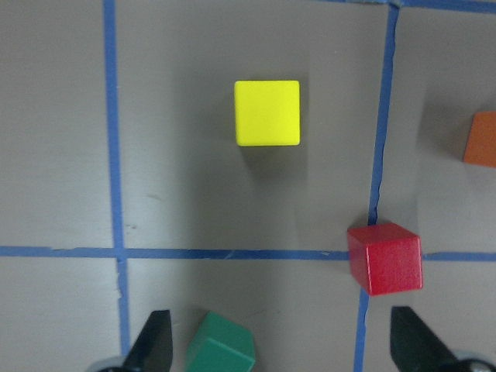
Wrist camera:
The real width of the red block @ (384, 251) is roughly 0.067 m.
